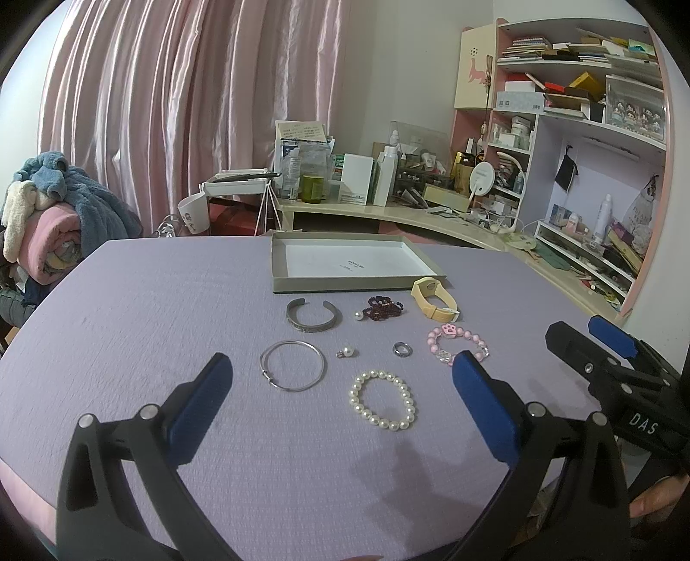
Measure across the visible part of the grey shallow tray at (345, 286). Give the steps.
Real span ≈ 31.0 cm
Edges: (270, 262), (429, 258)
Span in pixels = √((429 - 270)² + (262 - 258)²) = 159 px
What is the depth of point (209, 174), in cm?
101.9
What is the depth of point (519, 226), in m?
0.934
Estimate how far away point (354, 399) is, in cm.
23.9
